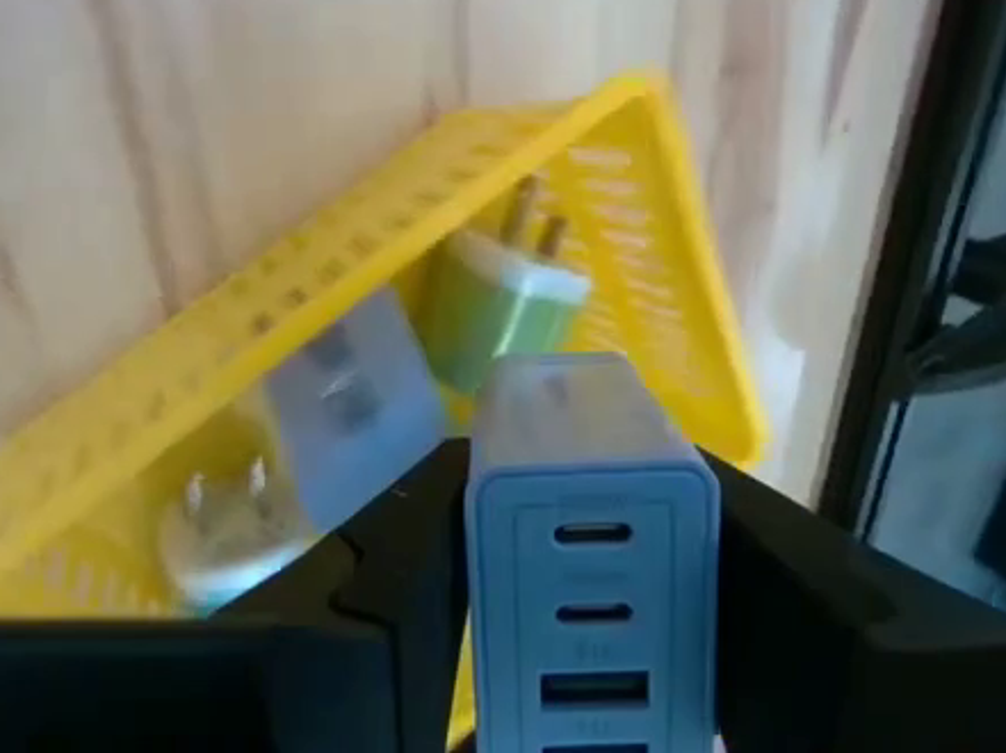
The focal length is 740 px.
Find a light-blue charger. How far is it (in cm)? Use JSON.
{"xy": [585, 560], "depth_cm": 7.7}
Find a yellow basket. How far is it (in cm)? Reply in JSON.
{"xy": [685, 252], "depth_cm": 14.7}
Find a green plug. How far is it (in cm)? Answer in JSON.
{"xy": [498, 295], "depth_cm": 15.8}
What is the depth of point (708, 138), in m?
0.211
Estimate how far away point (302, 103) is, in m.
0.151
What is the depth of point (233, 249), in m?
0.156
